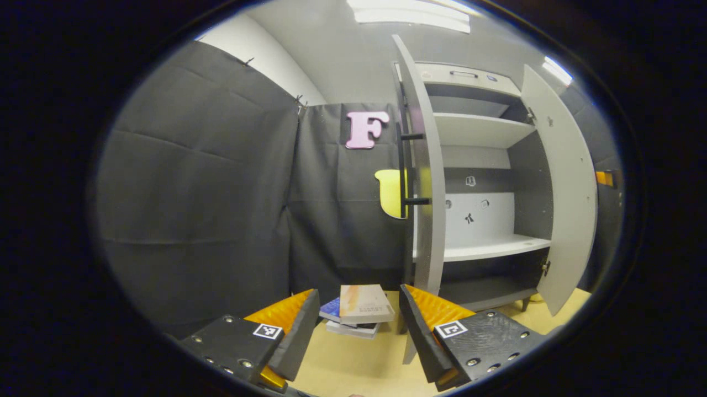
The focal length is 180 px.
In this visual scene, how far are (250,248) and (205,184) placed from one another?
399 millimetres

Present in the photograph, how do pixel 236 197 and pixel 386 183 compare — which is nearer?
pixel 236 197

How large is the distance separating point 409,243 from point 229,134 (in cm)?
89.5

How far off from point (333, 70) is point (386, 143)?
185.1 centimetres

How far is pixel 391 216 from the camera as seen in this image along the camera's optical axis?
0.945 metres

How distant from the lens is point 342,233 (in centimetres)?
97.7

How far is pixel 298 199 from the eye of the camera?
102.7 centimetres

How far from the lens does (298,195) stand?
103.1 cm

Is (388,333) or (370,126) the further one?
(370,126)

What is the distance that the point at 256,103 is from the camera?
0.756 meters

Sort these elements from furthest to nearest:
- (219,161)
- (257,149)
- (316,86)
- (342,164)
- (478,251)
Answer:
(316,86)
(342,164)
(257,149)
(219,161)
(478,251)

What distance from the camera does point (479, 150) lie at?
0.602 meters

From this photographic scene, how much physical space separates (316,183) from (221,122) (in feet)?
2.208

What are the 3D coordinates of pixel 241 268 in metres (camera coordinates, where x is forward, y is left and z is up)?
(0.641, 0.522, -0.351)

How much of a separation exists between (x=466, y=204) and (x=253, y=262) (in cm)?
100.7

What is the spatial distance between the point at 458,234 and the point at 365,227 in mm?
504

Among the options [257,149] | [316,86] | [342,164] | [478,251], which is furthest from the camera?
[316,86]

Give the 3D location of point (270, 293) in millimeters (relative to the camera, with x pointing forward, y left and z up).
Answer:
(771, 457, -577)

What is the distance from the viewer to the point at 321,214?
1.002 m

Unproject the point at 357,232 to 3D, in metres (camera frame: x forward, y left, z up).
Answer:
(0.967, -0.020, -0.199)

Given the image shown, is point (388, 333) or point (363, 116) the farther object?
point (363, 116)

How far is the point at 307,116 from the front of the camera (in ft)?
3.697

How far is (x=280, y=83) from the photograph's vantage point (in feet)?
4.341
